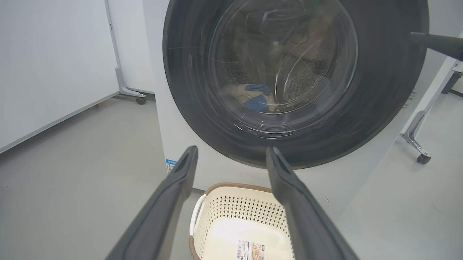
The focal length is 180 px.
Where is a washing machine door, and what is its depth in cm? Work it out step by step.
Position in the image: (379, 90)
Endpoints: (168, 84), (415, 84)
Apparent span = 415 - 168 = 247 px
Real span: about 45.9 cm
Depth = focal length * real span / apparent span = 180 * 45.9 / 247 = 33.4 cm
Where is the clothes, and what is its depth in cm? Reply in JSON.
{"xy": [257, 99], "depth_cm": 52.9}
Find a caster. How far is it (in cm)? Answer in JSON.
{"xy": [421, 157], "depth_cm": 90.6}
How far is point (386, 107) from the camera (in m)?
0.320
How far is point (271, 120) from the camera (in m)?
0.473
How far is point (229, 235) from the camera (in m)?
0.529
